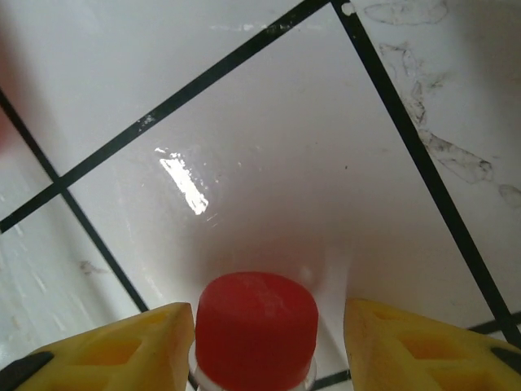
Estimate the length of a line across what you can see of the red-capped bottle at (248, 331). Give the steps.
Actual size ≈ 3.1 cm
Opposite edges: (194, 331), (317, 331)
Apparent size = 317 - 194 = 123 px
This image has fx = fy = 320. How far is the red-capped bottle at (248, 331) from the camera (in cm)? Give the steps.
Depth = focal length × actual size / apparent size = 320 × 3.1 / 123 = 8.1 cm
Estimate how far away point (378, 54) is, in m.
0.078
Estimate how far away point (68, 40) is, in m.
0.092
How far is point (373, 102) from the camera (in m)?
0.081
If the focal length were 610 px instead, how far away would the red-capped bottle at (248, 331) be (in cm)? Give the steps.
Depth = focal length × actual size / apparent size = 610 × 3.1 / 123 = 15.4 cm
